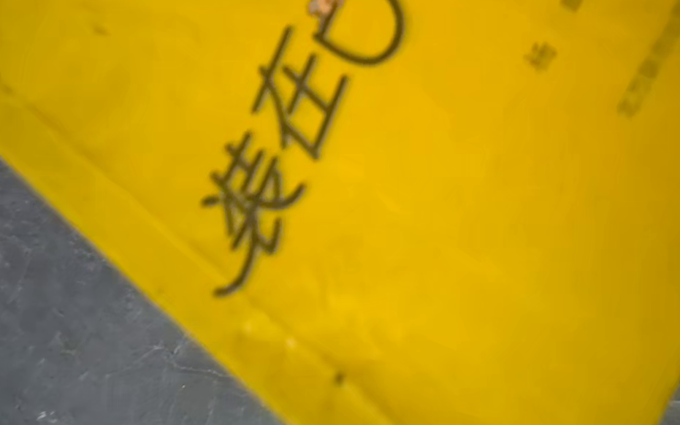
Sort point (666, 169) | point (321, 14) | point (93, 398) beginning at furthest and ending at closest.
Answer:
1. point (93, 398)
2. point (321, 14)
3. point (666, 169)

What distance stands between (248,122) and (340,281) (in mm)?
25

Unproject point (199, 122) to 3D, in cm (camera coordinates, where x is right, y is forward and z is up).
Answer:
(-1.9, 7.6, 1.2)

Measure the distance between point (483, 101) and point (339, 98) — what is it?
0.020 metres

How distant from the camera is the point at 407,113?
6.2 cm

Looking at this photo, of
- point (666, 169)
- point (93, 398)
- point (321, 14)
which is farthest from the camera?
point (93, 398)

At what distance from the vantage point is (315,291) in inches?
2.53

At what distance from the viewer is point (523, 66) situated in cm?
5.6

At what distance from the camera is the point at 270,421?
280 millimetres

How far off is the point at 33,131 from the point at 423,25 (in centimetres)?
6.4

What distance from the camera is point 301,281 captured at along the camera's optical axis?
0.065 m

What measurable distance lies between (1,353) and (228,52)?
0.360 m

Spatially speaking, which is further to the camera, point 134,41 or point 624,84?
point 134,41

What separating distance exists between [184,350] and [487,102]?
287mm

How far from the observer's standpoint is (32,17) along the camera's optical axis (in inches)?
3.68

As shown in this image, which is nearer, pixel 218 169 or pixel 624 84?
pixel 624 84

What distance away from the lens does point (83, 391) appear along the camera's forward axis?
335 millimetres

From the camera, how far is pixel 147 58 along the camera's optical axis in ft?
0.268

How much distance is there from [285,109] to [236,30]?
1.5 cm

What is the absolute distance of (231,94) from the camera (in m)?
0.074

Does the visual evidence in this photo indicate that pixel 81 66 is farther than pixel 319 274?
Yes

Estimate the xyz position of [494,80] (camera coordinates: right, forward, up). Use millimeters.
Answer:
(19, 57, 15)

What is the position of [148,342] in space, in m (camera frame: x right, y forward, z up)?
(-0.104, 0.324, -0.068)
